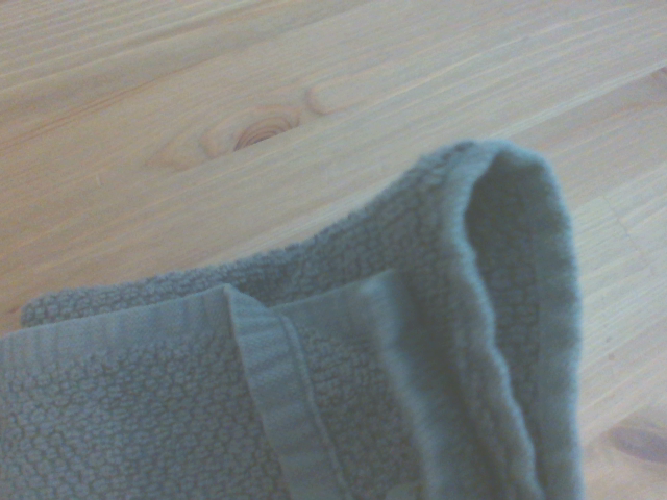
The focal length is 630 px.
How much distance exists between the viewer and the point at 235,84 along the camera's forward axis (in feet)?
0.971

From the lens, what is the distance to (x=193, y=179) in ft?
0.912

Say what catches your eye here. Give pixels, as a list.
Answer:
- grey towel [344,396]

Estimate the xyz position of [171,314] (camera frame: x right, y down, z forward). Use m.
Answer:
(-0.058, 0.021, 0.230)

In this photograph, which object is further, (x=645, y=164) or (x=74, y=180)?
(x=645, y=164)

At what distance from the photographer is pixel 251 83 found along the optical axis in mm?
298

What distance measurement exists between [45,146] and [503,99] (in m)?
0.219

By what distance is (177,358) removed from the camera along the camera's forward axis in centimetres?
22.2

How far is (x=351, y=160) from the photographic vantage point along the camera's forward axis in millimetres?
296

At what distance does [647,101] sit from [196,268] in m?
0.259

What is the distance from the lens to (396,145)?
0.997 ft

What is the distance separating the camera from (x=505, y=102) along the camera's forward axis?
0.324 meters

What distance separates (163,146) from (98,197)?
3.6 centimetres

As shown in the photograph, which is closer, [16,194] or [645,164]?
[16,194]

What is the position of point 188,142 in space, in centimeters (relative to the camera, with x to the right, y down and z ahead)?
(-6.4, -5.2, 28.3)

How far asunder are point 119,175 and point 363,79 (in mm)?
125

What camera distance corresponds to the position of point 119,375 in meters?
0.221
